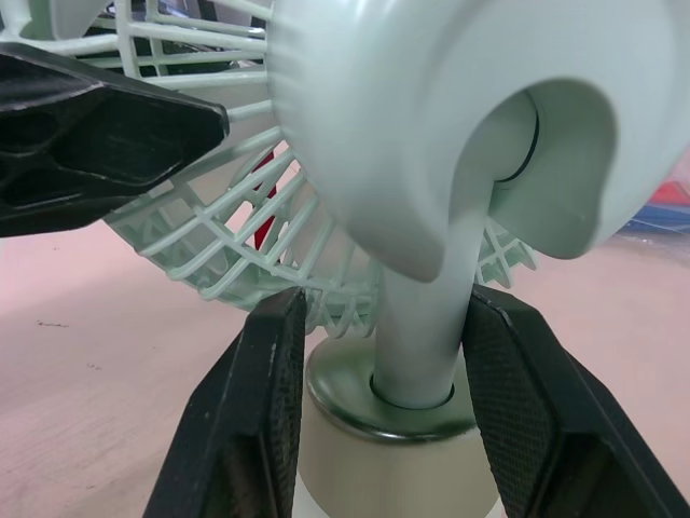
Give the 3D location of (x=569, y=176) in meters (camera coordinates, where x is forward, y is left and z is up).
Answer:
(0.065, -0.035, 0.013)

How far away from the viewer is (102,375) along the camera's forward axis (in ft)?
0.837

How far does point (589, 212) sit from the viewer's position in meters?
0.064

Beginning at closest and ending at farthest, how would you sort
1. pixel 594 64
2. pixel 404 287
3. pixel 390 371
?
pixel 594 64 < pixel 404 287 < pixel 390 371

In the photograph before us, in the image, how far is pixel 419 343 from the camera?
9.0 cm

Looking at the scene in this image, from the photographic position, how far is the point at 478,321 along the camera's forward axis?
0.089m

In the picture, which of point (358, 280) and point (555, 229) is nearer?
point (555, 229)

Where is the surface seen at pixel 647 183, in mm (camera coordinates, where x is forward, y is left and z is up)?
(64, -46, 12)

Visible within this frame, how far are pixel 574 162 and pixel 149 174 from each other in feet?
0.219

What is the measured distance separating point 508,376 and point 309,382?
0.175ft

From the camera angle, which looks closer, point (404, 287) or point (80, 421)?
point (404, 287)

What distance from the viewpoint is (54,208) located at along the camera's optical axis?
0.066 metres

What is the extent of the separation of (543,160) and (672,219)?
0.324 m

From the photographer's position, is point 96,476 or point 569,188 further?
point 96,476

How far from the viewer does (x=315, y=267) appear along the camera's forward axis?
97mm

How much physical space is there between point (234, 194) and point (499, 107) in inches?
1.92

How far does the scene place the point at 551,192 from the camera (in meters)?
0.068

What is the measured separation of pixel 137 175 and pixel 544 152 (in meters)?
0.065

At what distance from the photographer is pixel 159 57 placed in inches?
3.16

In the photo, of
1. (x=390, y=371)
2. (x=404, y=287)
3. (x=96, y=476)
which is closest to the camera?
(x=404, y=287)

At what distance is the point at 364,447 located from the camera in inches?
3.97

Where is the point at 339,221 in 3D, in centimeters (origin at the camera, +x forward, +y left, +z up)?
(6.4, 0.1, 0.6)
